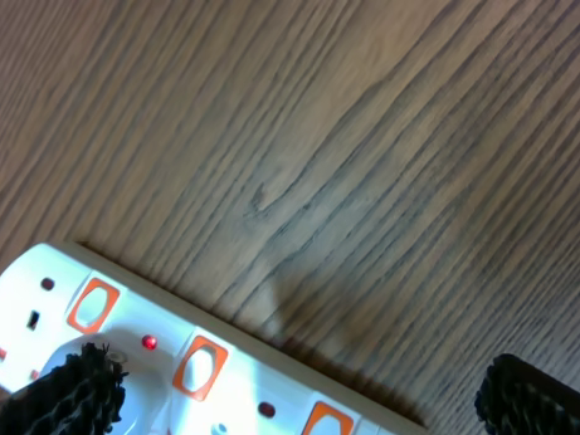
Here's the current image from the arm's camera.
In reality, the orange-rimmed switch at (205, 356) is 1.6 cm wide.
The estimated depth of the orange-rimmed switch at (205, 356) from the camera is 16.0 cm.
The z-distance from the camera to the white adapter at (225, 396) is 15.6 cm.
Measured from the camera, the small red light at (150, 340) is 16.4 cm away.
